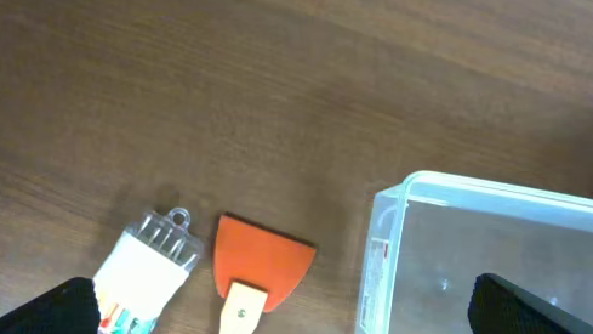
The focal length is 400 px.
sideways and up-down fingertip shift to the wooden handle: 4.1cm to the left, then 21.0cm down
the wooden handle approach depth from the jaw tips: 18.6cm
